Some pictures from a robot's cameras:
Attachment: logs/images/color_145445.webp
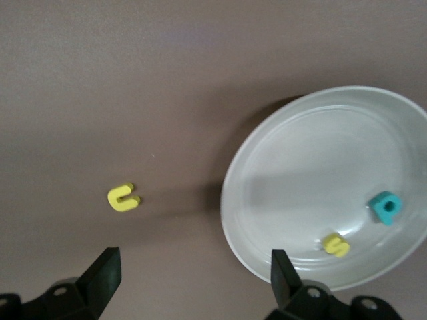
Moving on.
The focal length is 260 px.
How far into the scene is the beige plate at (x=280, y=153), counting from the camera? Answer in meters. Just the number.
0.227
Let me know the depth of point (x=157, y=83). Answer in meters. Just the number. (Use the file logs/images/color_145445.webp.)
0.207
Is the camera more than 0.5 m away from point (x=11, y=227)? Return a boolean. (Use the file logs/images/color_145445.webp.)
False
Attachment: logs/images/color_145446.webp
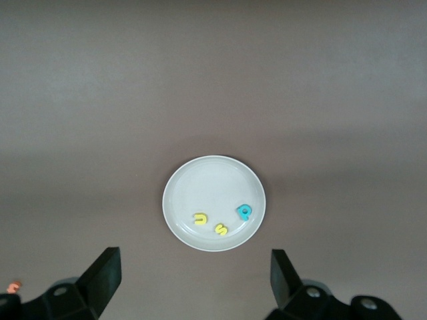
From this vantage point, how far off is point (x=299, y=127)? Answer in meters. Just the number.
0.482
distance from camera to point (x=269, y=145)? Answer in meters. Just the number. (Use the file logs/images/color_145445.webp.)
0.222
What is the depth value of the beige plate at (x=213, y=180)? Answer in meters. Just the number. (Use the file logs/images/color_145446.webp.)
0.504
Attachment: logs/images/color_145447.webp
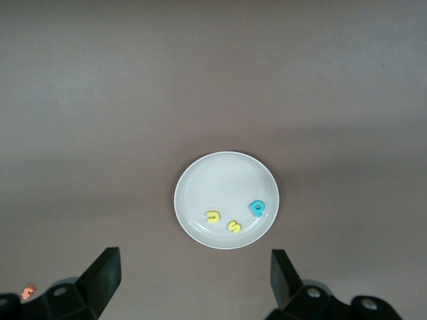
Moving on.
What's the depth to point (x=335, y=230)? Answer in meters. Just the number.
0.523
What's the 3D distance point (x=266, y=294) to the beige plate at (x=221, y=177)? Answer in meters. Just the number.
0.291
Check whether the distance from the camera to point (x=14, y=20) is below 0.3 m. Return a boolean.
False
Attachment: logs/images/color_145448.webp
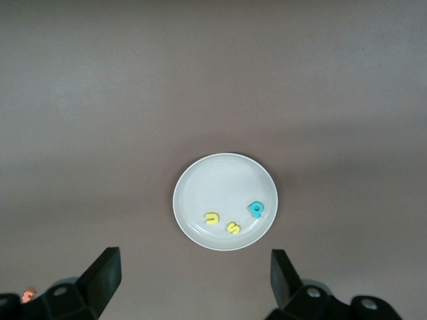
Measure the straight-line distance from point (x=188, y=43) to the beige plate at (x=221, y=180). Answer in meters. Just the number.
0.251
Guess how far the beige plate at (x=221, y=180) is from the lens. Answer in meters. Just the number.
0.496
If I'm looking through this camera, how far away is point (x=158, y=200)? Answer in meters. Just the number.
0.509
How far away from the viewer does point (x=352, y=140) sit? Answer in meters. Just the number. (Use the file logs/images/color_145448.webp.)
0.479
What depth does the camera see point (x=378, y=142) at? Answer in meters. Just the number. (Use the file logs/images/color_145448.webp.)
0.480
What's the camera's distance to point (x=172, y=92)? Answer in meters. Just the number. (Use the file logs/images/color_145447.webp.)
0.459
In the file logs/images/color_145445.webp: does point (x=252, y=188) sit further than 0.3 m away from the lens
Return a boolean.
False
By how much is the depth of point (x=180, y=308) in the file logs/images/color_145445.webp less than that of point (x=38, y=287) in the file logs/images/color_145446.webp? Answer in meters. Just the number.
0.275
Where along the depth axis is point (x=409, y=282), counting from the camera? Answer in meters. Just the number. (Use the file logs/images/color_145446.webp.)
0.559
